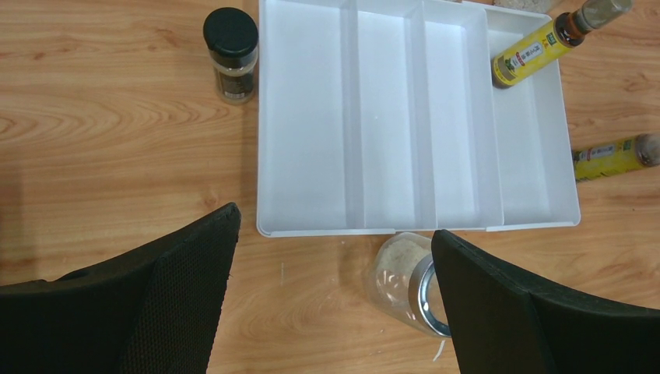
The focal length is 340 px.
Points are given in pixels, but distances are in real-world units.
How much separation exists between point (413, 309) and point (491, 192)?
19.1 centimetres

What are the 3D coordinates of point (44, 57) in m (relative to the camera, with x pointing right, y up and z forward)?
(-0.273, 0.125, 0.311)

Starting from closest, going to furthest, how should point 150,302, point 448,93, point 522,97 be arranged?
point 150,302 < point 448,93 < point 522,97

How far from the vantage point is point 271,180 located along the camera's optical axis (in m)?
0.35

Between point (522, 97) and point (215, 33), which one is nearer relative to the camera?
point (215, 33)

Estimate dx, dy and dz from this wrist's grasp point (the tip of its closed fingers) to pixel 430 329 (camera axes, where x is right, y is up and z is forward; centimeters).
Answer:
(7.4, -9.0, 11.2)

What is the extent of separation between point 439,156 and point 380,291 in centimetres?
18.2

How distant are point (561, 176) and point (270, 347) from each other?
15.50 inches

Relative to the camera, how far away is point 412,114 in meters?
0.40

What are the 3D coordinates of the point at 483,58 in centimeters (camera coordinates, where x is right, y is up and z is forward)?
(18.1, 16.1, 40.8)

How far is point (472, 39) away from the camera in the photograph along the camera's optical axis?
423 millimetres

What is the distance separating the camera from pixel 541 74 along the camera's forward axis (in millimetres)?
438

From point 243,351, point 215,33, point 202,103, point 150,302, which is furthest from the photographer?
point 202,103

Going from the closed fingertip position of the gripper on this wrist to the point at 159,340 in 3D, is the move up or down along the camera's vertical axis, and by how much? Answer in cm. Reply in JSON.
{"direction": "down", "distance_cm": 1.9}

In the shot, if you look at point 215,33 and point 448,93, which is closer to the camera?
point 215,33

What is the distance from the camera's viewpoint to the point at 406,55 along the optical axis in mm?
407

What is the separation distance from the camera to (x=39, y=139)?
0.30 m

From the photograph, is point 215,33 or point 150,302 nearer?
point 150,302

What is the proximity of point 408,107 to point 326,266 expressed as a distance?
8.15 inches

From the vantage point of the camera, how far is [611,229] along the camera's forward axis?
1.504 ft

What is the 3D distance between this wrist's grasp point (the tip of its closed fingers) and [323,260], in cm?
21.1

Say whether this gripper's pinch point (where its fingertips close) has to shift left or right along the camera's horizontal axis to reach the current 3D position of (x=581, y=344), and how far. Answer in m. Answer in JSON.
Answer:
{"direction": "right", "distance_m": 0.045}

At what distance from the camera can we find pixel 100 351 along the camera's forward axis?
6.3 cm

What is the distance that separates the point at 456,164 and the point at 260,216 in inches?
9.57

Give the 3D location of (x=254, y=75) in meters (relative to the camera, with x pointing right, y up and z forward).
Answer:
(-0.082, 0.116, 0.340)

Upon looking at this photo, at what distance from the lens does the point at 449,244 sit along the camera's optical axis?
0.421 feet

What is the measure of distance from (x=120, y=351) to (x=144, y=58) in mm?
346
